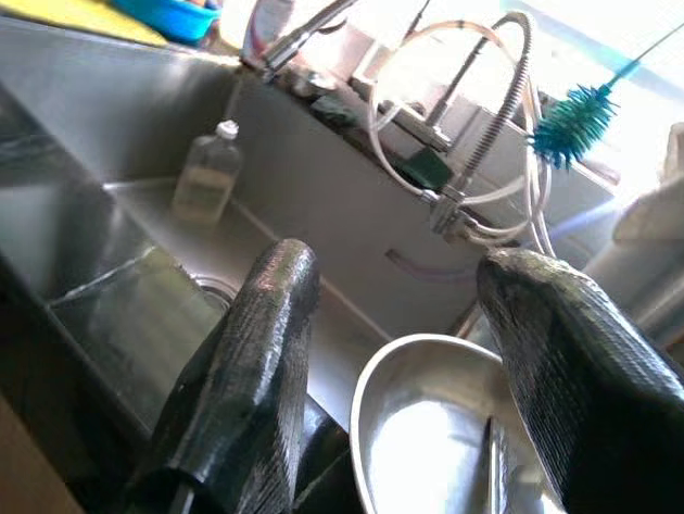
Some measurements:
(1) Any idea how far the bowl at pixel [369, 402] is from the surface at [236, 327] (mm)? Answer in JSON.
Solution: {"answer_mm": 167}
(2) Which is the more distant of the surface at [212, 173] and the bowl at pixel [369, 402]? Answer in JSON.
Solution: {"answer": "surface at [212, 173]"}
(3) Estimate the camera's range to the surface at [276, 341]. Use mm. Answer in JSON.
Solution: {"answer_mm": 63}
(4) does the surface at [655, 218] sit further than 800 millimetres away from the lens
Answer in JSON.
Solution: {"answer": false}
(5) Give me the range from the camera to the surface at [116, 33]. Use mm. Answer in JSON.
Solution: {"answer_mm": 526}
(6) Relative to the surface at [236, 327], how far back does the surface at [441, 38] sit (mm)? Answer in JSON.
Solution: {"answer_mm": 527}
